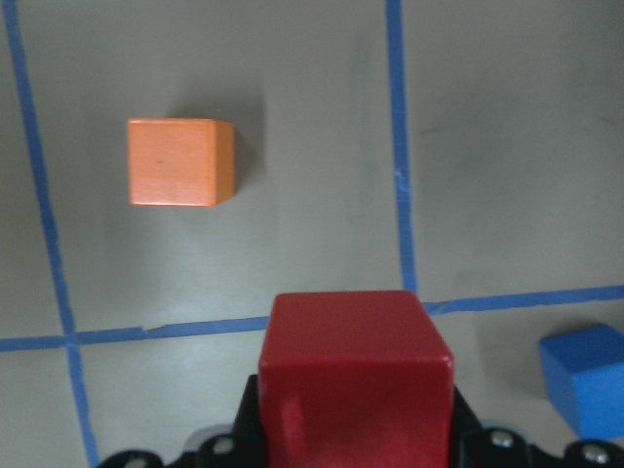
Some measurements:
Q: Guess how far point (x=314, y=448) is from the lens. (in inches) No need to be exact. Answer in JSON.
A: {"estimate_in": 5}
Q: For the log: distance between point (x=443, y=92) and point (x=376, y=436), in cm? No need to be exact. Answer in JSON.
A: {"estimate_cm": 22}
